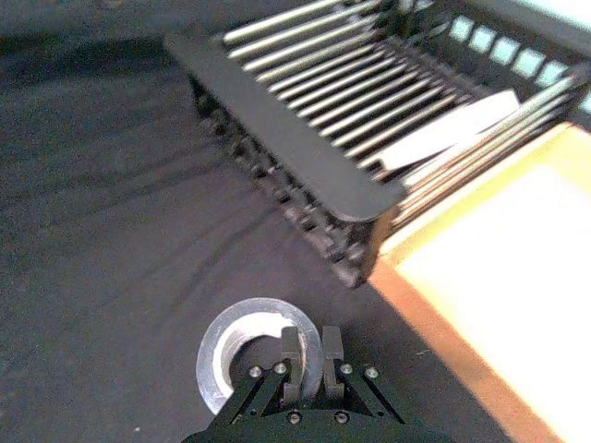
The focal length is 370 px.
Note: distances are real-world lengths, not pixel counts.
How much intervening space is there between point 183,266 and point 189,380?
0.08 m

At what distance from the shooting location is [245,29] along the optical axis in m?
0.29

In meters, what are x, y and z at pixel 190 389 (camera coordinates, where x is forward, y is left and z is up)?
(0.206, 0.061, -0.093)

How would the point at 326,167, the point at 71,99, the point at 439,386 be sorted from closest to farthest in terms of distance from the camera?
1. the point at 326,167
2. the point at 439,386
3. the point at 71,99

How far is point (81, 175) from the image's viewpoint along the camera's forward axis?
304 mm

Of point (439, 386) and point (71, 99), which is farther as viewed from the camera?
point (71, 99)

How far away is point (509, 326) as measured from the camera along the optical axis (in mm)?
225

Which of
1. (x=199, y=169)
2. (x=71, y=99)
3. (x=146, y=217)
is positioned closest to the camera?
(x=146, y=217)

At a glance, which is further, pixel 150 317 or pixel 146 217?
pixel 146 217

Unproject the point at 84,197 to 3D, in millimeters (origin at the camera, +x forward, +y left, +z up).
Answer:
(290, 172, 23)

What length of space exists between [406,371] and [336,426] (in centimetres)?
11.0

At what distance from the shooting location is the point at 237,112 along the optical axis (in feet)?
0.70

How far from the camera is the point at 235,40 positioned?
0.29m

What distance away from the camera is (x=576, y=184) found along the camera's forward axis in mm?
292

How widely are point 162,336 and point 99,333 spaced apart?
0.133ft

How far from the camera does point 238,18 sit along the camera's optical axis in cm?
46.1

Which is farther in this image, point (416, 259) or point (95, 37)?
point (95, 37)

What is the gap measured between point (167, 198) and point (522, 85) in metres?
0.31

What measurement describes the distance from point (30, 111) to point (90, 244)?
7.58 inches

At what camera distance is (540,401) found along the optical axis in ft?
0.66

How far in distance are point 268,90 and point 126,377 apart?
0.19m

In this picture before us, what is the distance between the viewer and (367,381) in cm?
15.1

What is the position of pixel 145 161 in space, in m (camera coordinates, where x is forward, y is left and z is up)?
(0.313, 0.132, 0.056)
